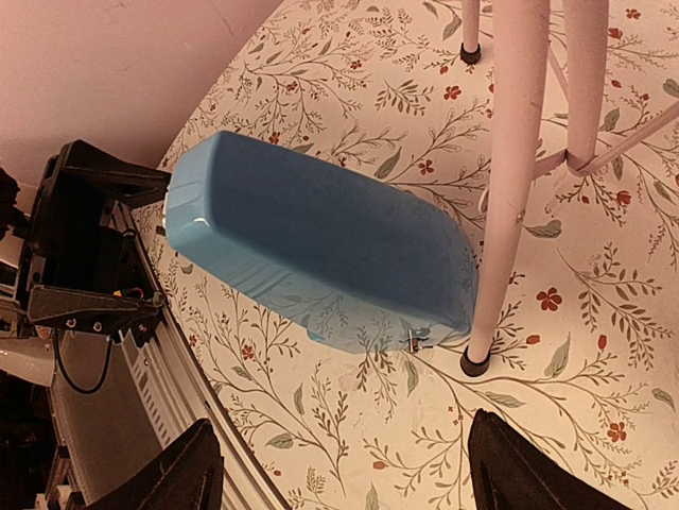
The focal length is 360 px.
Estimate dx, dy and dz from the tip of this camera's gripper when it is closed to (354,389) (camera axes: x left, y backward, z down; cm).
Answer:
(-1.0, -18.0, 5.6)

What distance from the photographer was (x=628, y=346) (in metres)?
0.179

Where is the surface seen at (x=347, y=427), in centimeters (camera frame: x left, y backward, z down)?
(-0.5, -26.7, 14.0)

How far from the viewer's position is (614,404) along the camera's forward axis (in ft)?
0.569

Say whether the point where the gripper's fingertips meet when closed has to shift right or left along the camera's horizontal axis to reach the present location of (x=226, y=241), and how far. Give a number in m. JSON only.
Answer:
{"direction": "left", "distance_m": 0.037}

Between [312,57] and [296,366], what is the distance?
361 mm

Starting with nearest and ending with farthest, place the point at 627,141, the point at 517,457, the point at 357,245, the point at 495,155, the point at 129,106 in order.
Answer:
the point at 517,457 → the point at 495,155 → the point at 357,245 → the point at 627,141 → the point at 129,106

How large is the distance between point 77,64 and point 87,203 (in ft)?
1.406

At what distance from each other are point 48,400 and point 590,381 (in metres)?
1.053

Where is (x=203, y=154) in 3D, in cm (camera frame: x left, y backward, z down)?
(4.5, -11.0, -3.2)

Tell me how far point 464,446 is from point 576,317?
0.562ft

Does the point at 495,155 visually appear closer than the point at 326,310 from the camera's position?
Yes

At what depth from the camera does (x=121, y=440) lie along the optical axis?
1.396 feet

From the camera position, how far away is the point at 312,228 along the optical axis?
0.129 metres

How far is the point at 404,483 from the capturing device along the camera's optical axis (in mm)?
230

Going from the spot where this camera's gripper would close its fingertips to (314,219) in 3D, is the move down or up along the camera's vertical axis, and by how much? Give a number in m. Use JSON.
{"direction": "up", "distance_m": 0.064}

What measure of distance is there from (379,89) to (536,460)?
0.349m

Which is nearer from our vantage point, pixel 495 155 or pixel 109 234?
pixel 495 155

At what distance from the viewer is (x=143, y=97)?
52.7cm

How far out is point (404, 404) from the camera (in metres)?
0.250

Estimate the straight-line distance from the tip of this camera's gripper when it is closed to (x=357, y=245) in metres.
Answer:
0.075

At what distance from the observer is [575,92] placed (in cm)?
13.6

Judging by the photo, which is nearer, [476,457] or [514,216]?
[476,457]

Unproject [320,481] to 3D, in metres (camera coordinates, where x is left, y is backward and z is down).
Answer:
(0.017, -0.264, 0.193)

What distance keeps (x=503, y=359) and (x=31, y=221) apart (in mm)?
327

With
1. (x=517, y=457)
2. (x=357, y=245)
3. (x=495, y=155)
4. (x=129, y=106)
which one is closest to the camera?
(x=517, y=457)

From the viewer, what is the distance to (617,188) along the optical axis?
0.205 metres
